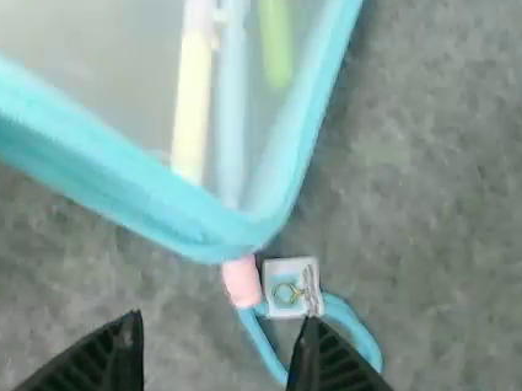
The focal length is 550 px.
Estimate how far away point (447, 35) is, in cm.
26.8
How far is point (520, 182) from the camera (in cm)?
28.0
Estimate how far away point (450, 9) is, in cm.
26.6
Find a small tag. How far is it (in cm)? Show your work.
Position in the image: (292, 287)
Edge pixels: (290, 258), (295, 318)
Size in the image = sqrt((295 - 290)**2 + (318 - 258)**2) = 60 px
Real size ~ 3.0 cm
Distance from the camera = focal length * real size / size in the image = 550 * 3.0 / 60 = 27.5 cm
